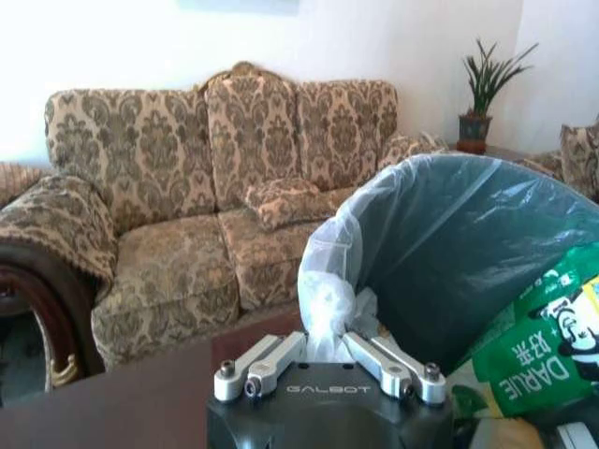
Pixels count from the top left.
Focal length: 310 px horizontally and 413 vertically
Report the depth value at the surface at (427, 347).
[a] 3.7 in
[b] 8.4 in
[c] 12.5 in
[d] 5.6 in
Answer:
c
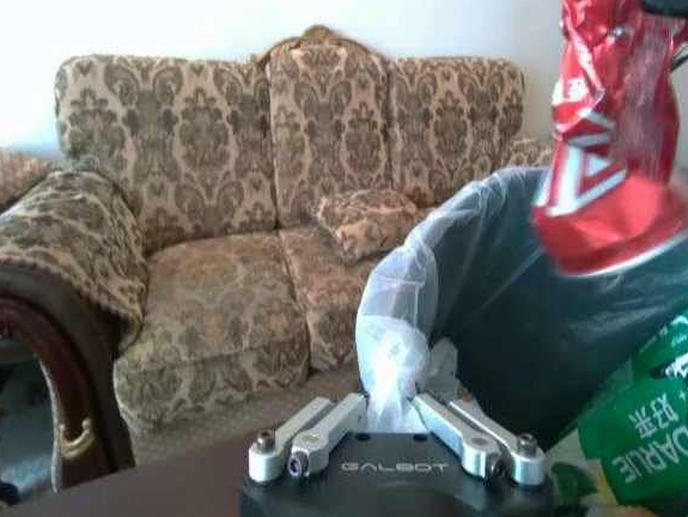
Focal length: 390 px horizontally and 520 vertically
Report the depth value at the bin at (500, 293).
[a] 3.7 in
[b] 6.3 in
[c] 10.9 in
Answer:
c
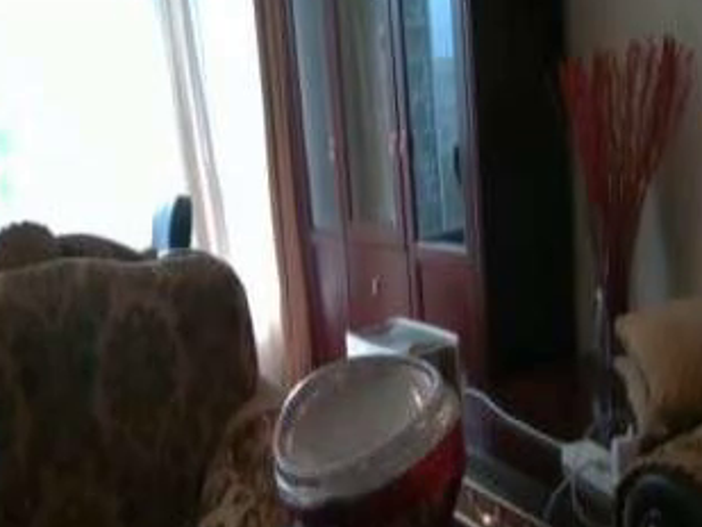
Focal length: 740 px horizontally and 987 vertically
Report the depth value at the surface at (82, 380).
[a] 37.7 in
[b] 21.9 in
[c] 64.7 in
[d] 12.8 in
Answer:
c
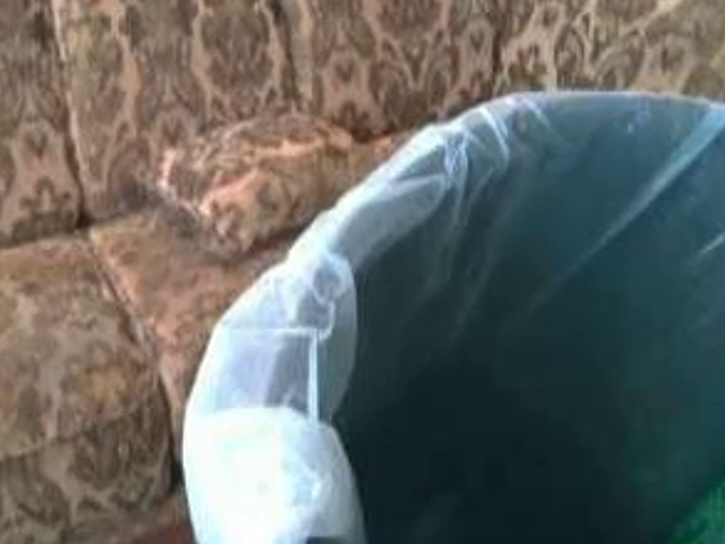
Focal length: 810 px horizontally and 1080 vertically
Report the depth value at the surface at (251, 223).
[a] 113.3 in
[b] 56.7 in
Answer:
b
